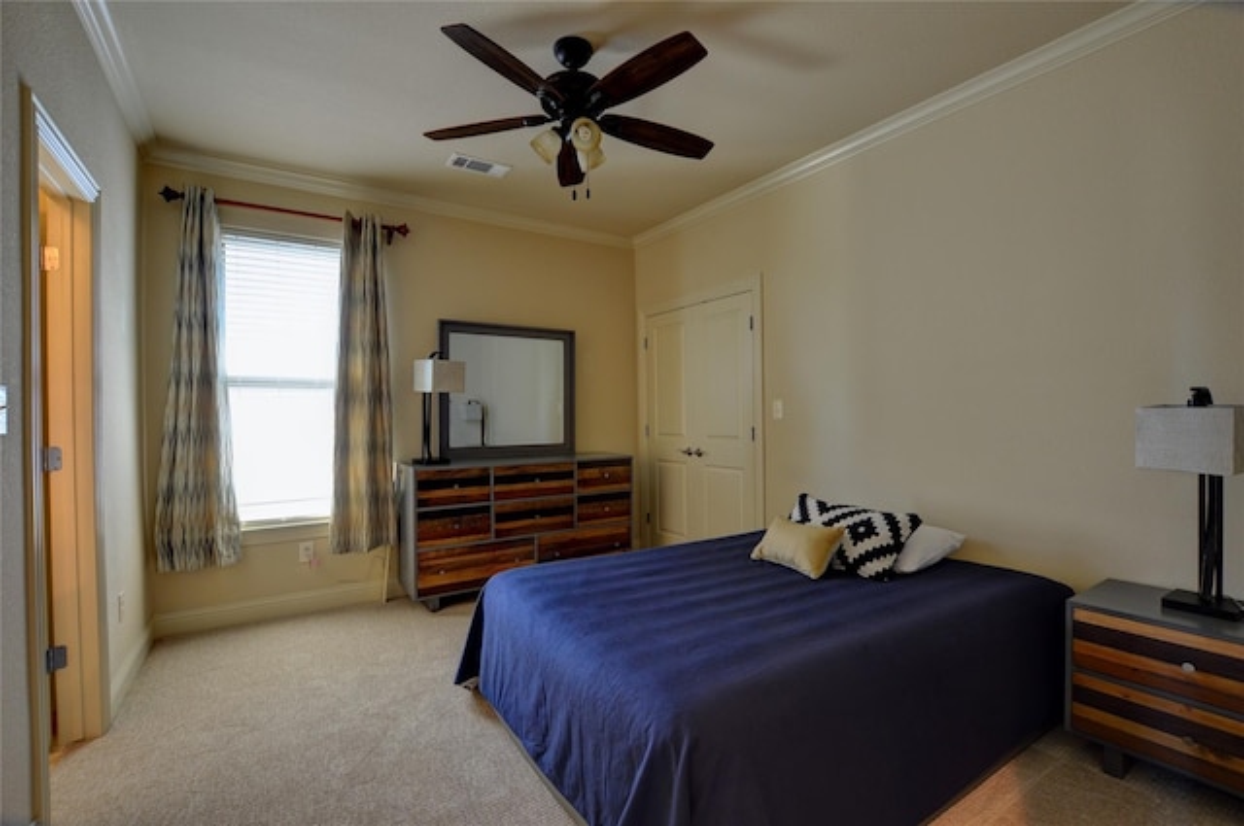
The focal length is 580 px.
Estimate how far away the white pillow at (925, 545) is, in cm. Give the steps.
Endpoints: (895, 572), (960, 533)
Actual span ~ 33.6 cm
Apparent span = sqrt((960 - 895)**2 + (572 - 533)**2) = 76 px
Distance from the camera = focal length * actual span / apparent span = 580 * 33.6 / 76 = 256.4 cm
